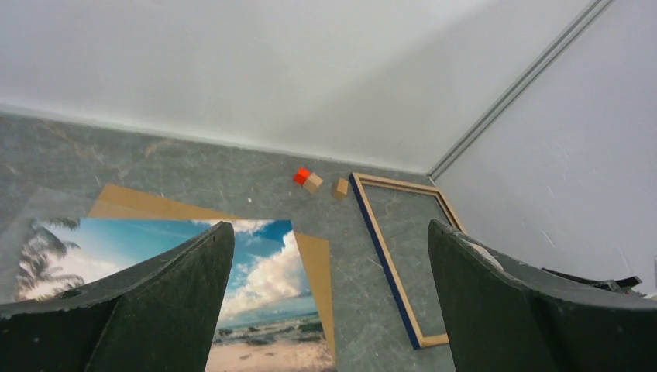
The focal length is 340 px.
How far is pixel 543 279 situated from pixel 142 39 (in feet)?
2.151

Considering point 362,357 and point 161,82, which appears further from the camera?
point 161,82

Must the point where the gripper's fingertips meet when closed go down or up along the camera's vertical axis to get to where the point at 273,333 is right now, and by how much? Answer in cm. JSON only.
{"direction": "down", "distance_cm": 20.5}

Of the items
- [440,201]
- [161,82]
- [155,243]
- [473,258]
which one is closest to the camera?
[473,258]

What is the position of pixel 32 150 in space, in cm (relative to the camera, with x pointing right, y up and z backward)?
(-47.2, 5.6, -51.9)

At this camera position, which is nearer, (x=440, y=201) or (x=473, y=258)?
(x=473, y=258)

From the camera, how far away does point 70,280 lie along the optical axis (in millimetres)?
426

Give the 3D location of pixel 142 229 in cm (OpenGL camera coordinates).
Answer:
(-29.7, -6.5, -51.7)

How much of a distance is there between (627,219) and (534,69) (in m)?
0.429

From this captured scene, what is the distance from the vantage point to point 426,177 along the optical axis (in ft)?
3.601

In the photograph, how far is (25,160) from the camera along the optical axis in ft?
1.653

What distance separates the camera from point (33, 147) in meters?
0.522

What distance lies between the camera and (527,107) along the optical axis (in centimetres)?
90.1

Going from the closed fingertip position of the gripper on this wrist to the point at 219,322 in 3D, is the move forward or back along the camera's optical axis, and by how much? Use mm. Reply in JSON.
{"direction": "forward", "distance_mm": 332}

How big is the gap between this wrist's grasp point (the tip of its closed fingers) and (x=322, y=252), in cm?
52.2

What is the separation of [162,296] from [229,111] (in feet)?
2.224

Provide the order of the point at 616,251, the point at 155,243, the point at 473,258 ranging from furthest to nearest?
the point at 616,251, the point at 155,243, the point at 473,258

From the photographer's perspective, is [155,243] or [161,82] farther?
[161,82]

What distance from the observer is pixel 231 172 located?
68.9 centimetres

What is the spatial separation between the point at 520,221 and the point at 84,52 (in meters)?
1.016

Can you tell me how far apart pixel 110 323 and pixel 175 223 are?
1.743ft

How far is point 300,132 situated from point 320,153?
0.282 ft

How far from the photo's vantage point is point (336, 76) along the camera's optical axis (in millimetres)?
729

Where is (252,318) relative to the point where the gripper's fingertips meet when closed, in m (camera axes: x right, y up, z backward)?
(-0.121, -0.182, -0.358)

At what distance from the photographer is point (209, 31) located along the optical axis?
577mm

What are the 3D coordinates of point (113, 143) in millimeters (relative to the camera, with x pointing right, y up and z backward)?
(-398, 78, -600)

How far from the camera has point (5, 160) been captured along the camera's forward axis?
1.609ft
